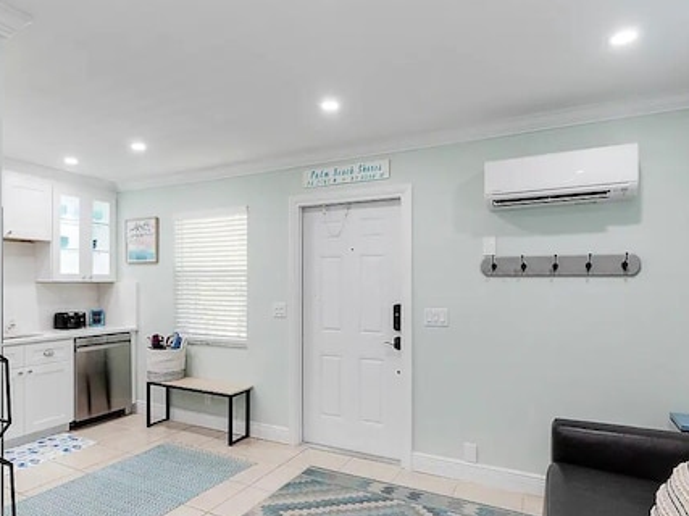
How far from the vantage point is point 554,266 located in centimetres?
318

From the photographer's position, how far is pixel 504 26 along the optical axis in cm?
219

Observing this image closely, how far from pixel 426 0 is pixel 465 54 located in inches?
20.3

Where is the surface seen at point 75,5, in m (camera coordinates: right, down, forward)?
(-1.09, -1.01, 1.94)

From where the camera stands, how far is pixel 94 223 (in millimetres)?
4800

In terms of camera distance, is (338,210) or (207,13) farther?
(338,210)

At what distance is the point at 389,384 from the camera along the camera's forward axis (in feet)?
12.3

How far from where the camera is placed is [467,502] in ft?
9.83

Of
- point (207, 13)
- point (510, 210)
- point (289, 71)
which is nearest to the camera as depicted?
point (207, 13)

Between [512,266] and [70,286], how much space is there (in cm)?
426

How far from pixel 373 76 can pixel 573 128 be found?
1418mm

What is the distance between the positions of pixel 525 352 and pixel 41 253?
14.4 ft

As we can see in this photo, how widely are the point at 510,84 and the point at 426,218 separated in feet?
3.57

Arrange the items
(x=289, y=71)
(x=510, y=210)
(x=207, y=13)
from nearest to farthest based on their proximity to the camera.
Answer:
1. (x=207, y=13)
2. (x=289, y=71)
3. (x=510, y=210)

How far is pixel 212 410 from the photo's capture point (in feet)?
14.4

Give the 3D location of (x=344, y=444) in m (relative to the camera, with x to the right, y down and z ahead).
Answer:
(-0.01, 1.58, 3.89)

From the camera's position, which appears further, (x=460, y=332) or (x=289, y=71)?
(x=460, y=332)

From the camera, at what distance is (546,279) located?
321 cm

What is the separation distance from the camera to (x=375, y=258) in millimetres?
3861

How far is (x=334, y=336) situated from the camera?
3.99 metres

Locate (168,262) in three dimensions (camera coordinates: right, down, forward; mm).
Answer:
(-1814, 56, 4783)

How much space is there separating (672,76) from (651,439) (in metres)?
1.89

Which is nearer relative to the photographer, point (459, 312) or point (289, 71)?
point (289, 71)
